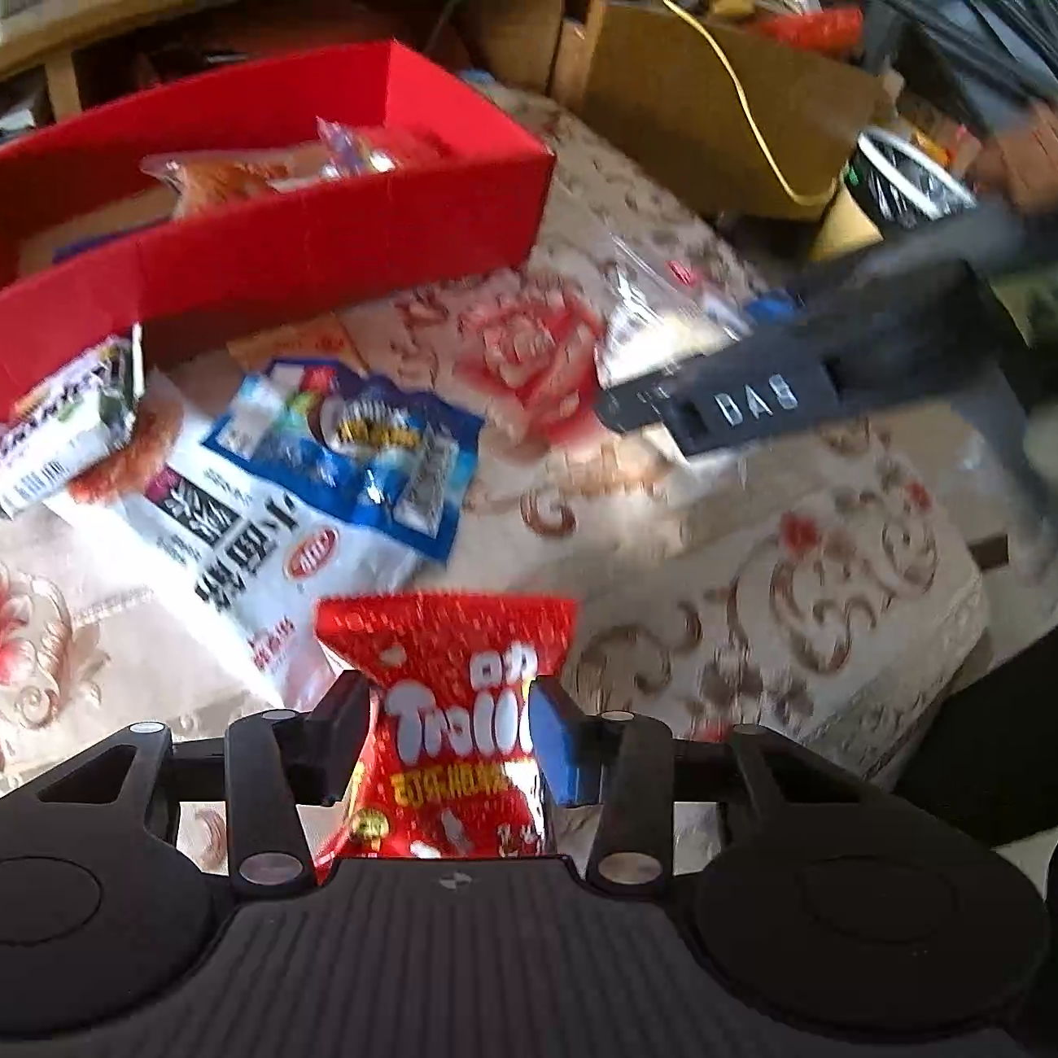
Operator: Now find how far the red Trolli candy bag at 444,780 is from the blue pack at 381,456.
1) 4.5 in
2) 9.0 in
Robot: 1
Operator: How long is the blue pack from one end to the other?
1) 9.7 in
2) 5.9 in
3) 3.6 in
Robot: 3
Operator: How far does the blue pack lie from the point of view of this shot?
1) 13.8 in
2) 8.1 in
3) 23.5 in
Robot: 2
